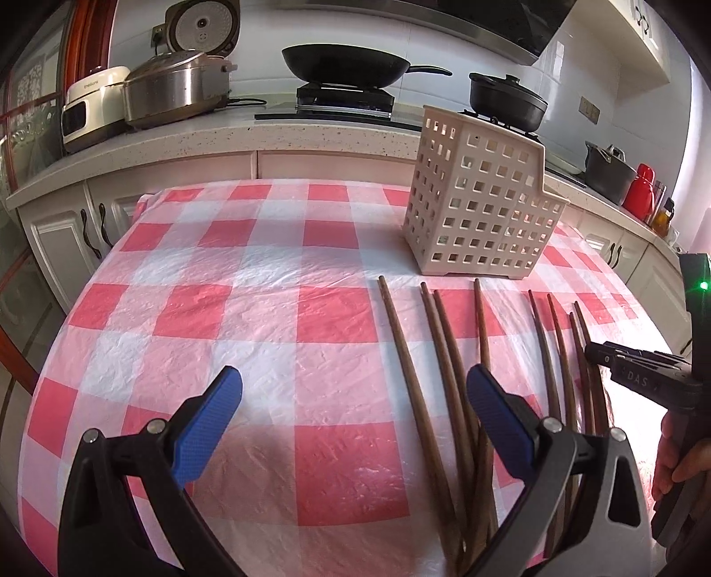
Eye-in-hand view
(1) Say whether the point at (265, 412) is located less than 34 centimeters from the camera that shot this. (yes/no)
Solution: Yes.
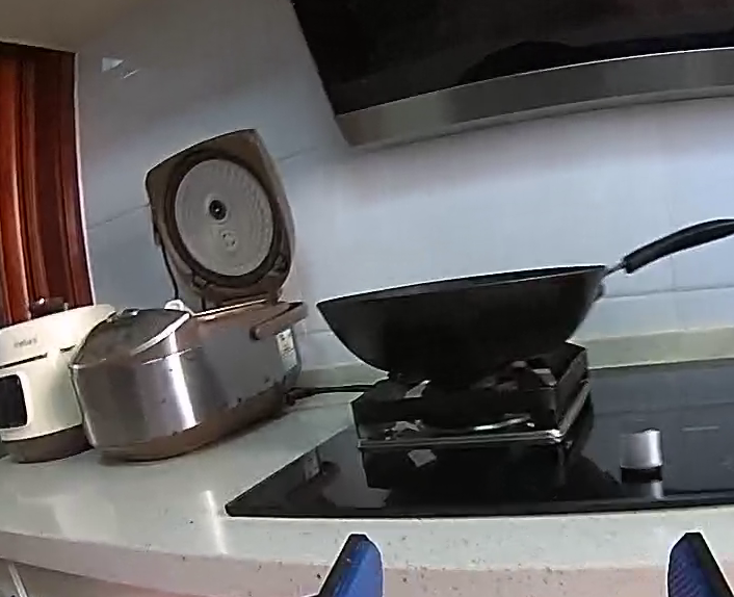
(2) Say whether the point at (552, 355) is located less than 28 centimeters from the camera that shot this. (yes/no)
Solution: No.
